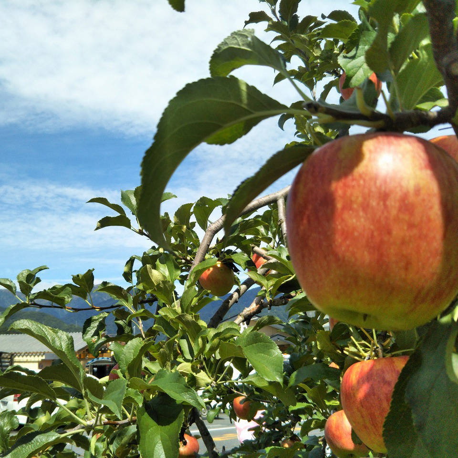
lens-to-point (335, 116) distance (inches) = 14.3
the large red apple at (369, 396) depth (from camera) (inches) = 20.8
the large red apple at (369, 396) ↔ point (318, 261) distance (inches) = 8.3
